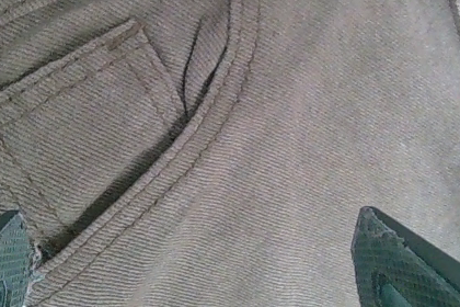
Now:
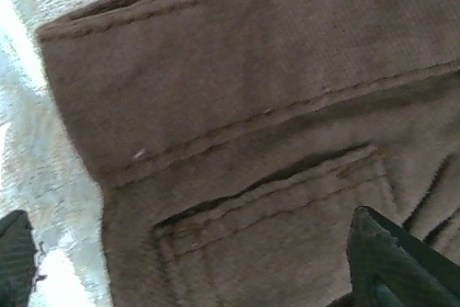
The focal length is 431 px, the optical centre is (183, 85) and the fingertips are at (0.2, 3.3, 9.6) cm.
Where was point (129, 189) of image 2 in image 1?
out of view
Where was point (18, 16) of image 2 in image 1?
out of view
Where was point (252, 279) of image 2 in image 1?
[52, 151]
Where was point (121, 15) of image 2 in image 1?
out of view
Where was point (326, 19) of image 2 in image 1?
out of view
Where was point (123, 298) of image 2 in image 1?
out of view
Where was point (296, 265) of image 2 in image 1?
[88, 132]
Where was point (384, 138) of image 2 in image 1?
[140, 11]
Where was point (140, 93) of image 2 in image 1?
out of view
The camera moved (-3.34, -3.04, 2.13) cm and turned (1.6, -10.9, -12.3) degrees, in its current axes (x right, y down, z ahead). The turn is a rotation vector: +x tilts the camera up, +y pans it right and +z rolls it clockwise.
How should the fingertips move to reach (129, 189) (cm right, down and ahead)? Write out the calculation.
Match in image 1: out of view, so can't triangulate
Estimated depth ≈ 9.2 cm
Right of the camera = (x − centre x) × depth ÷ focal length = (129 − 183) × 9.2 ÷ 431 = -1.2 cm
Down from the camera = (y − centre y) × depth ÷ focal length = (189 − 85) × 9.2 ÷ 431 = 2.2 cm
From the fingertips = (right, down, depth) − fingertips = (-1.2, 2.2, 9.2) − (0.2, 3.3, 9.6) = (-1.4, -1.1, -0.4) cm
Between the fingers? maybe
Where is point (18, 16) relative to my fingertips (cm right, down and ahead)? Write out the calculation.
Match in image 1: out of view, so can't triangulate
Estimated depth ≈ 9.9 cm
Right of the camera = (x − centre x) × depth ÷ focal length = (18 − 183) × 9.9 ÷ 431 = -3.8 cm
Down from the camera = (y − centre y) × depth ÷ focal length = (16 − 85) × 9.9 ÷ 431 = -1.6 cm
From the fingertips = (right, down, depth) − fingertips = (-3.8, -1.6, 9.9) − (0.2, 3.3, 9.6) = (-4.0, -4.9, 0.3) cm
Between the fingers? no
